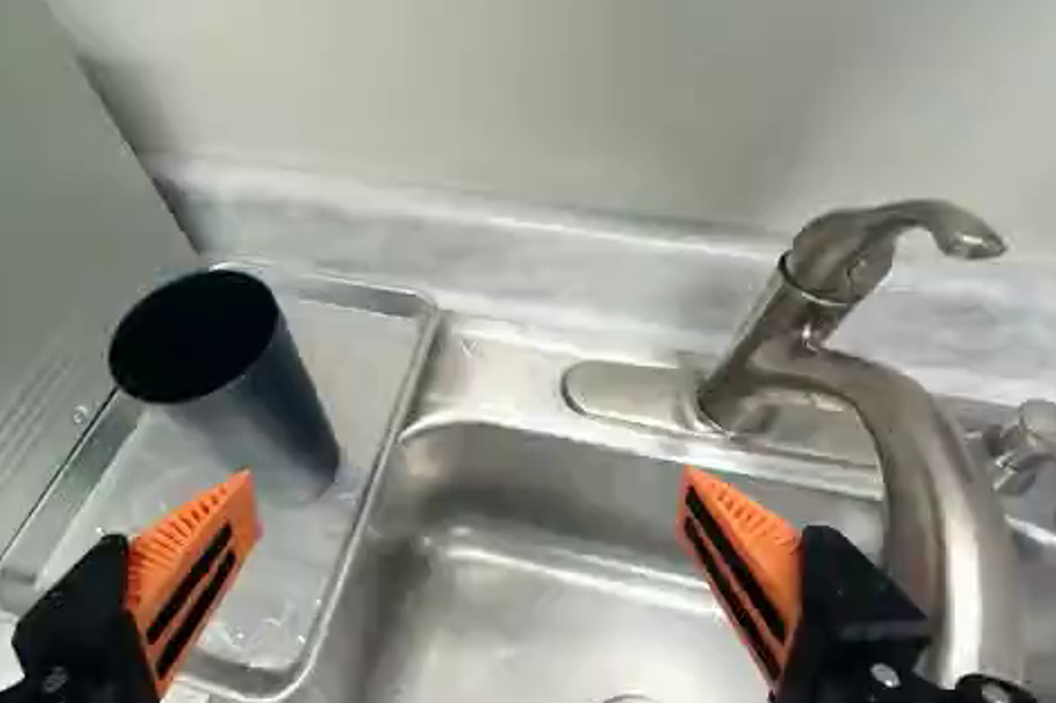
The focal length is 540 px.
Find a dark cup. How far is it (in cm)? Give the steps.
Position in the image: (257, 400)
Endpoints: (203, 435), (284, 316)
Span in the image = √((284 - 203)² + (435 - 316)²) = 144 px
Physical span ≈ 7.5 cm
Distance = focal length · physical span / span in the image = 540 · 7.5 / 144 = 28.1 cm
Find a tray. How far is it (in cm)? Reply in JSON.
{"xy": [362, 351], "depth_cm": 47.3}
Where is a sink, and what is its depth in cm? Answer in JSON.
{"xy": [497, 665], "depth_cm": 52.3}
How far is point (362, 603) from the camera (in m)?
0.454
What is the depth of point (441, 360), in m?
0.472
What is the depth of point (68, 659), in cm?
10.4
